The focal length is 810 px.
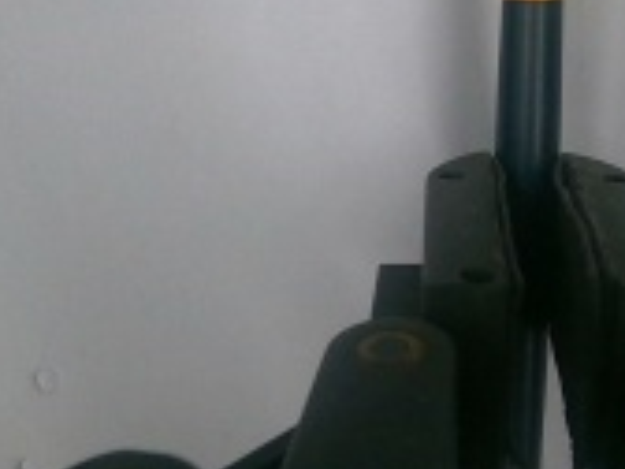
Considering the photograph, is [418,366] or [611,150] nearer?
[418,366]

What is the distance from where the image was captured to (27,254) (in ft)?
0.423

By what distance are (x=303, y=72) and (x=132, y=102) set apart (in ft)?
0.082

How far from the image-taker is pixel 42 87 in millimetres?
123

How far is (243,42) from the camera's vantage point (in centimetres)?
11.7

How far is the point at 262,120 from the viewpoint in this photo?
0.119 m

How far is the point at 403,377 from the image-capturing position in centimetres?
6.6

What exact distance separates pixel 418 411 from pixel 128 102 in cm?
7.6

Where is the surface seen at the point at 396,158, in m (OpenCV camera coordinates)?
(0.012, -0.011, 0.116)

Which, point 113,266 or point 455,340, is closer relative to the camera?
point 455,340

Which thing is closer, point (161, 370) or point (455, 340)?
point (455, 340)

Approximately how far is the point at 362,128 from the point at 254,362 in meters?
0.039

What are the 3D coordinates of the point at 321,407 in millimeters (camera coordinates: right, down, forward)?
(1, 13, 64)

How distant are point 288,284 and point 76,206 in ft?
0.108

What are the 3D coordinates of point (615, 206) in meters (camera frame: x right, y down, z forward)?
(0.032, -0.003, 0.082)

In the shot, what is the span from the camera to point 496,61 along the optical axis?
4.37 inches

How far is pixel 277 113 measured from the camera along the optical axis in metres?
0.118

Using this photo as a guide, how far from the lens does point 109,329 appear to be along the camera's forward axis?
0.424 feet

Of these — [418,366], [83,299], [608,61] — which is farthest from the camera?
[83,299]

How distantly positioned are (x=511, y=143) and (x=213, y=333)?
5.6 centimetres

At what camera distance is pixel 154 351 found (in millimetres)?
129

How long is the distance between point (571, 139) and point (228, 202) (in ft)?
0.165

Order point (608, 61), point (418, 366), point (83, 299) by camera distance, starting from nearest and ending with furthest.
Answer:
1. point (418, 366)
2. point (608, 61)
3. point (83, 299)
